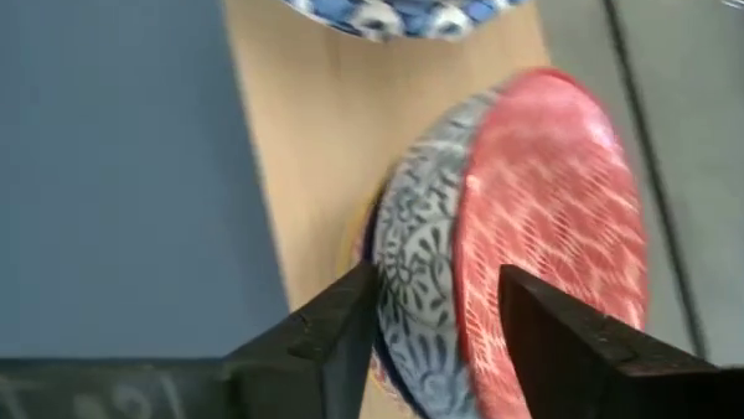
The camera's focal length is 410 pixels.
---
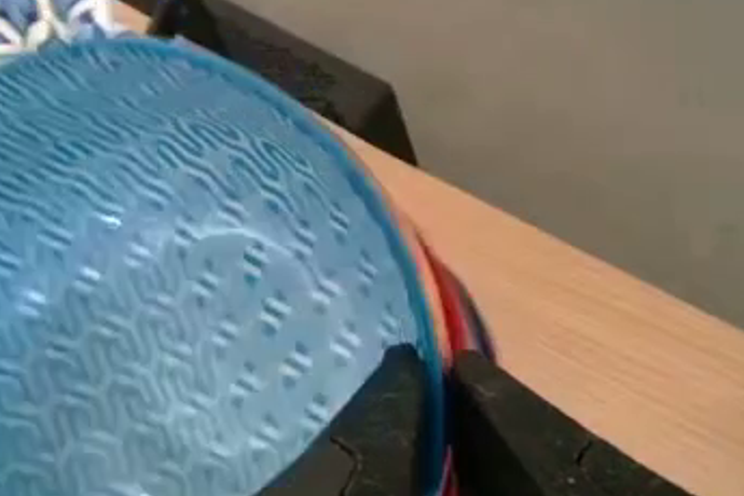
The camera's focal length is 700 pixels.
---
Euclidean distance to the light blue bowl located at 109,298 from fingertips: 3in
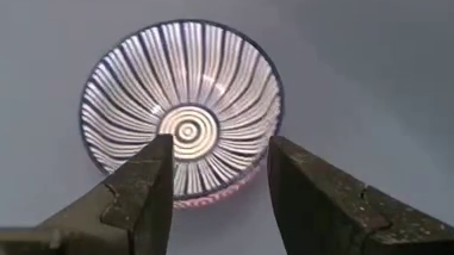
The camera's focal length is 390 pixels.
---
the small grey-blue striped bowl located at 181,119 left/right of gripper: left
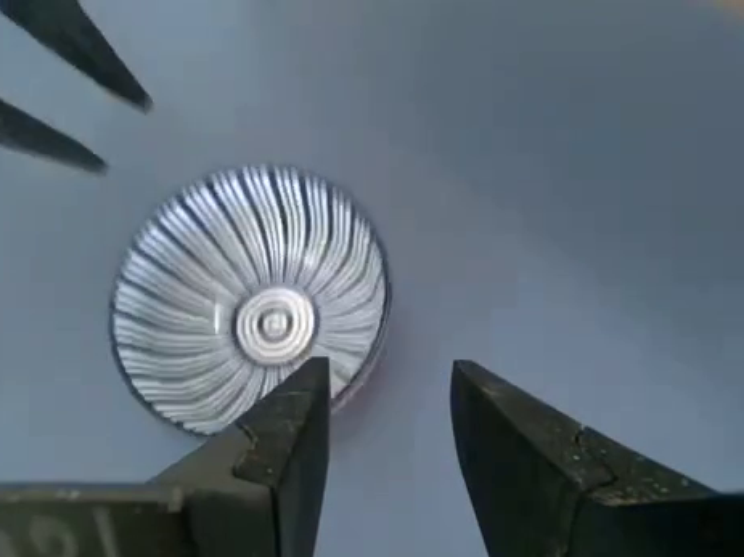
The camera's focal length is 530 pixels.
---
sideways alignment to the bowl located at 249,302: 2in left
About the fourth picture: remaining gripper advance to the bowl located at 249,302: 6in
